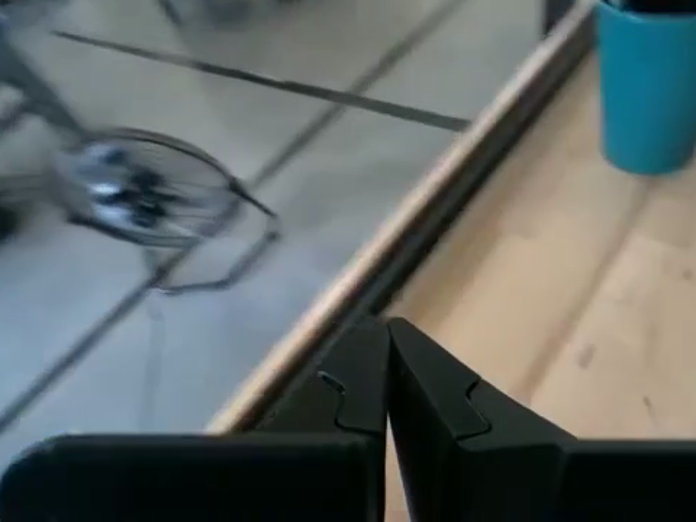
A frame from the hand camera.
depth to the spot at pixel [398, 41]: 2.3 m
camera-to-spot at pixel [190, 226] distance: 1.5 m
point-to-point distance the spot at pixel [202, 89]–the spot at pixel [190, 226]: 1.4 m
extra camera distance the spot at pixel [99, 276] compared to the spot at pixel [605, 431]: 1.6 m
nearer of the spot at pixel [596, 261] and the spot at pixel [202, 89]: the spot at pixel [596, 261]
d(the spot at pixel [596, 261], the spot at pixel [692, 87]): 0.1 m
